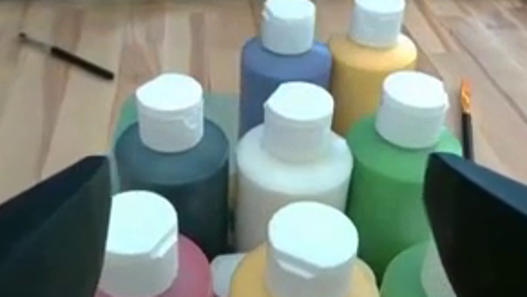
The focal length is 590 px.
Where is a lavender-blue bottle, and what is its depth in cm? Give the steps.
Position in the image: (285, 55)
Endpoints: (241, 65), (329, 68)
Size in pixels = √((329 − 241)² + (68 − 65)²) = 88 px
True size ≈ 4.7 cm
Depth = focal length × true size ÷ size in pixels = 590 × 4.7 ÷ 88 = 31.5 cm
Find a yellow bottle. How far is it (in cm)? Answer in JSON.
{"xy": [305, 290], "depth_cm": 17.1}
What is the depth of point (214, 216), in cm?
24.9
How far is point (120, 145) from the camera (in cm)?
25.2
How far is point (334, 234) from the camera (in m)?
0.18
